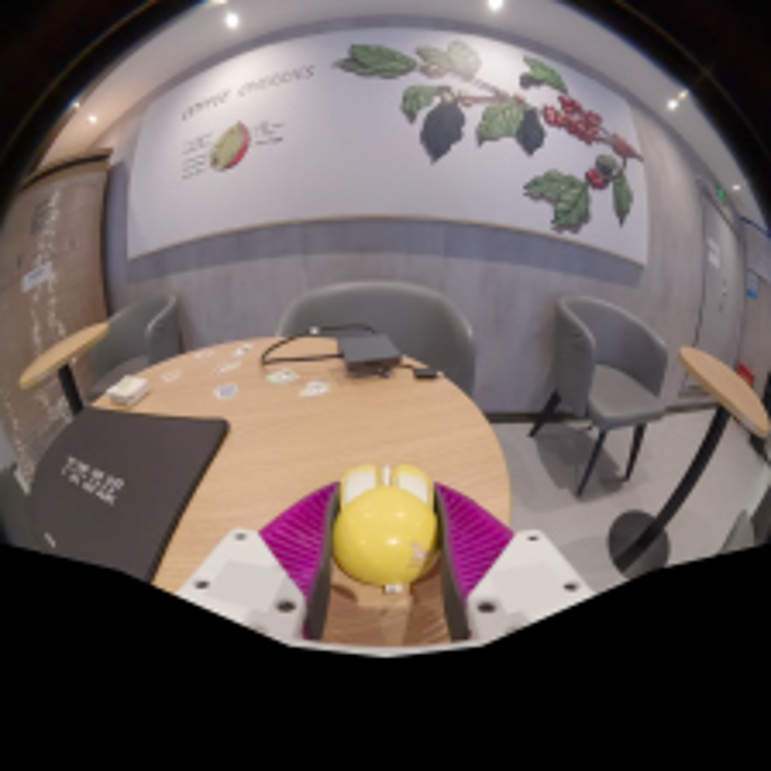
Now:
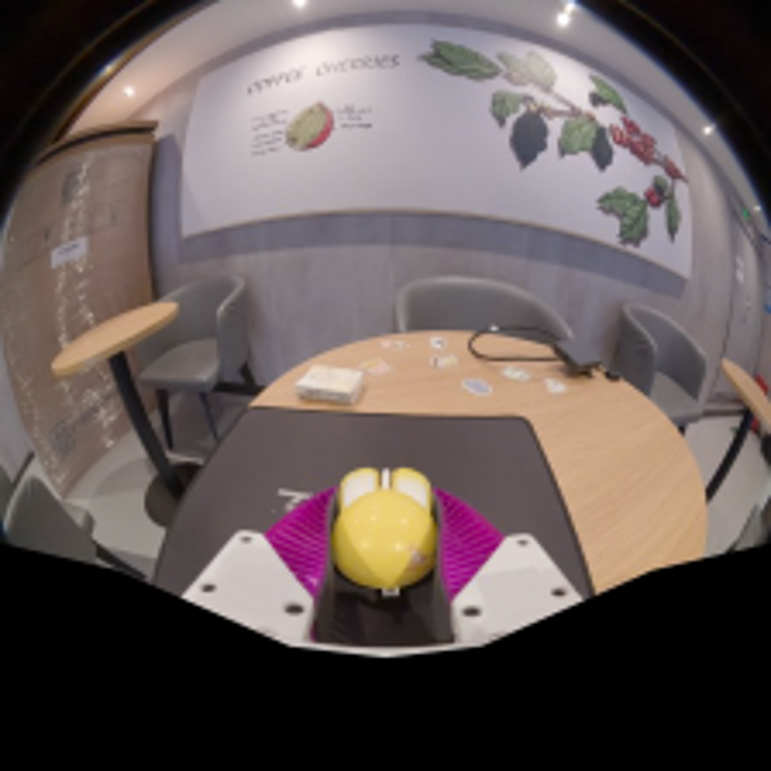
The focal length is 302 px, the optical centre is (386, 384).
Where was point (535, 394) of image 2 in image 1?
[279, 397]
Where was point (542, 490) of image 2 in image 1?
[173, 487]
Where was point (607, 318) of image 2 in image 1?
[543, 313]
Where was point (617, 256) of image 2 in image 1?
[553, 245]
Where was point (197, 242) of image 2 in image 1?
[141, 263]
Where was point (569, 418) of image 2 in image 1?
[291, 423]
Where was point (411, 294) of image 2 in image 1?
[302, 304]
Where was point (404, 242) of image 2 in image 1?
[315, 251]
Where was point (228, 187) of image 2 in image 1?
[163, 210]
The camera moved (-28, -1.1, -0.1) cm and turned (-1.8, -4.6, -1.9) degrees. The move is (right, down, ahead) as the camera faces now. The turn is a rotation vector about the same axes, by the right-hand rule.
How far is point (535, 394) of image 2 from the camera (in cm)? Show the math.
In image 1: (279, 397)
Lens distortion: too large to triangulate
Estimated depth ≈ 33.9 cm
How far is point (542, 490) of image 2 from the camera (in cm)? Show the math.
In image 1: (173, 487)
Lens distortion: too large to triangulate
Estimated depth ≈ 20.2 cm
